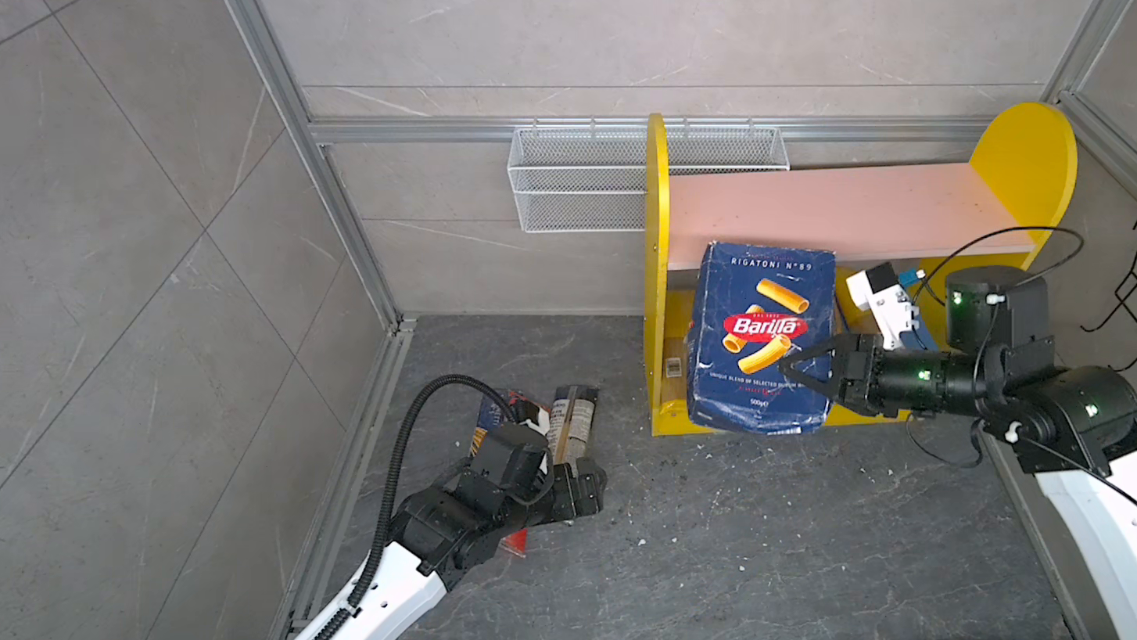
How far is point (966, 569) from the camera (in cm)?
88.8
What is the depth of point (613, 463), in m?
1.001
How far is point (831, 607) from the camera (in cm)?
85.0
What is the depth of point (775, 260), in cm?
63.6
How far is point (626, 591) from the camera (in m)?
0.863
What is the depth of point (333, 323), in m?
1.021
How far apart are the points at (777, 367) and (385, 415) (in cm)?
79.5
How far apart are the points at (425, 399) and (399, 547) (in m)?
0.143
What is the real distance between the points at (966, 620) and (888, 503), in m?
0.197
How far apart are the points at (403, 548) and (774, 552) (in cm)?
60.4
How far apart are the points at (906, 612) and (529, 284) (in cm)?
88.1
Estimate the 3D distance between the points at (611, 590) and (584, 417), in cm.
30.4
